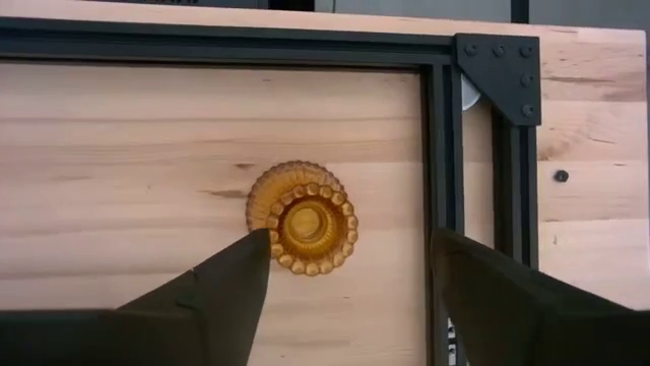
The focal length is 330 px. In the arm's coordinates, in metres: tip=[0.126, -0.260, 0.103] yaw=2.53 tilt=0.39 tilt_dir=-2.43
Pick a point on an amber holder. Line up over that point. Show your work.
Amber holder: pixel (302, 216)
Going straight down, the gripper lands at: (340, 230)
Gap right in the image ≈ -0.015 m
Gap up in the image ≈ 0.006 m
Image right, in the arm's axes = (cos(yaw), sin(yaw)) = (cos(2.53), sin(2.53)) = (-0.819, 0.574)
Image up, in the arm's axes = (-sin(yaw), cos(yaw)) = (-0.574, -0.819)
Move = gap right * image right + gap up * image up = -0.015 * (-0.819, 0.574) + 0.006 * (-0.574, -0.819) = (0.009, -0.014) m
Goal = tip + move = (0.126, -0.260) + (0.009, -0.014) = (0.135, -0.274) m
Distance to move = sqrt(0.009^2 + (-0.014)^2) = 0.017 m
Lined up before moving (within 0.02 m)? 0.017 < 0.02, so yes
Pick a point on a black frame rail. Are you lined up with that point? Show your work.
Black frame rail: pixel (439, 153)
Going straight down, the gripper lands at: (340, 230)
Gap right in the image ≈ 0.078 m
Gap up in the image ≈ 0.042 m
Image right, in the arm's axes = (cos(yaw), sin(yaw)) = (cos(2.53), sin(2.53)) = (-0.819, 0.574)
Image up, in the arm's axes = (-sin(yaw), cos(yaw)) = (-0.574, -0.819)
Move = gap right * image right + gap up * image up = 0.078 * (-0.819, 0.574) + 0.042 * (-0.574, -0.819) = (-0.088, 0.010) m
Goal = tip + move = (0.126, -0.260) + (-0.088, 0.010) = (0.038, -0.250) m
Distance to move = sqrt((-0.088)^2 + 0.010^2) = 0.089 m
Lined up (within 0.02 m)? 0.089 >= 0.02, so no
